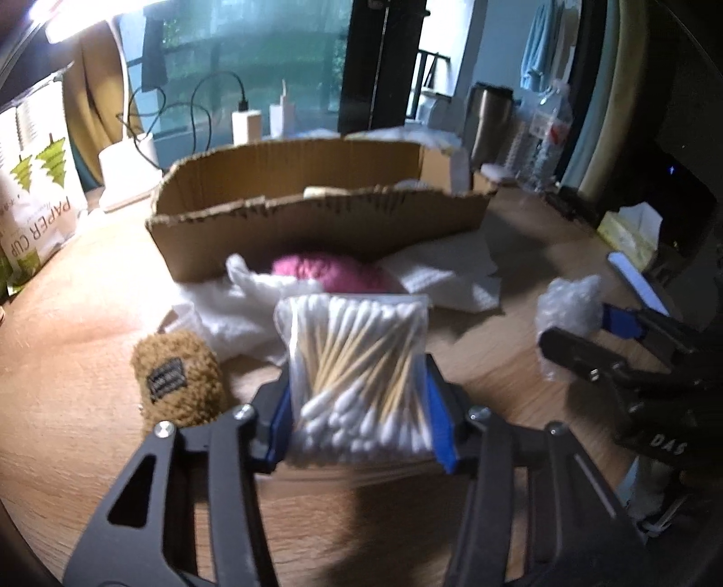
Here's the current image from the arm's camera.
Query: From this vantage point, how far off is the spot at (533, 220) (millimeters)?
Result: about 335 mm
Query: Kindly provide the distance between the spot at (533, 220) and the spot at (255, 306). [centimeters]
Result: about 38.1 cm
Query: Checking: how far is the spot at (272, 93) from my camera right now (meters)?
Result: about 0.434 m
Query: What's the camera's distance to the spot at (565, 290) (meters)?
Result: about 0.130 m
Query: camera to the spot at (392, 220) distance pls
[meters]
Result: about 0.187 m
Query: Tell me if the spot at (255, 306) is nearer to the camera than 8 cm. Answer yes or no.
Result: no
